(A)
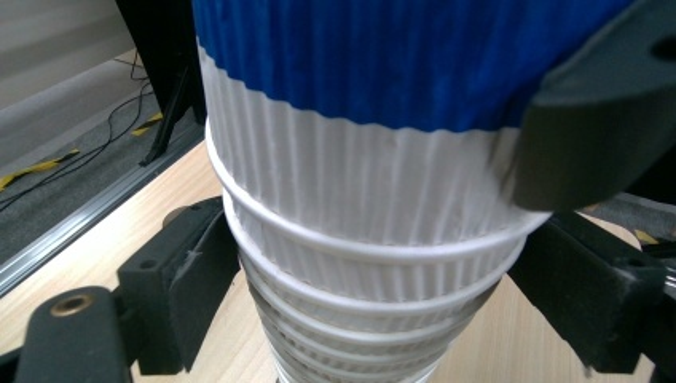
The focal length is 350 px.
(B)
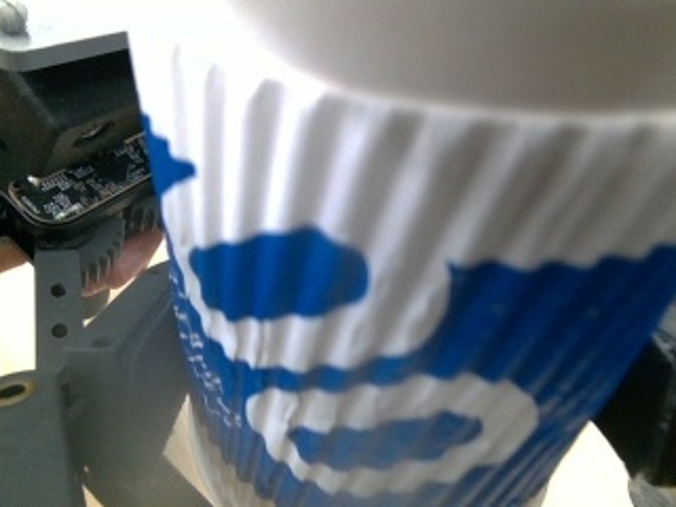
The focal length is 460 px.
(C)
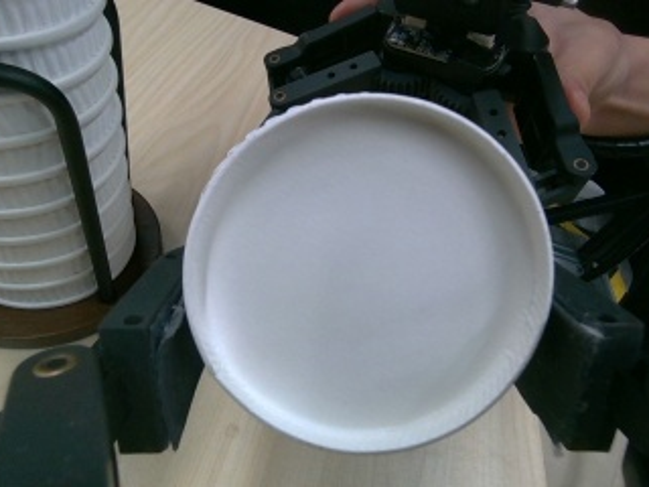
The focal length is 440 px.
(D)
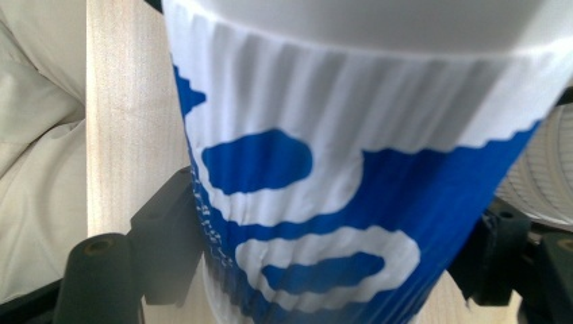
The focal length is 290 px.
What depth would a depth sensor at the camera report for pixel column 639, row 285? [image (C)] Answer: 446 mm.
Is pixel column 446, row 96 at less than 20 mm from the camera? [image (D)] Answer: No.
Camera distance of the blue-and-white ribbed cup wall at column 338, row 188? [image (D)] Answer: 47 mm.
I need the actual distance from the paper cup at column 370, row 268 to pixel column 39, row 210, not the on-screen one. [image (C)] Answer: 132 mm.
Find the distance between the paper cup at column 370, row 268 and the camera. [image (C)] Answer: 75 mm.
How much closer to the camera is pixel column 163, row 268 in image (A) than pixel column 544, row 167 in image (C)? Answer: 94 mm.
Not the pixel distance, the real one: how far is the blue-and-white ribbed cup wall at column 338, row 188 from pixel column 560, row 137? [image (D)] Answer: 125 mm.
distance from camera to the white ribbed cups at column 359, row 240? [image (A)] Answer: 55 mm.
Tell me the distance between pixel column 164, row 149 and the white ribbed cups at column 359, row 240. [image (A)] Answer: 1512 mm.
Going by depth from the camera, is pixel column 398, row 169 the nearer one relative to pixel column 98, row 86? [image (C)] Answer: Yes.
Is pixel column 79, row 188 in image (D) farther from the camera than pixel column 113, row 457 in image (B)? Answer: Yes.
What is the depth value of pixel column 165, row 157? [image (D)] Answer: 175 mm.
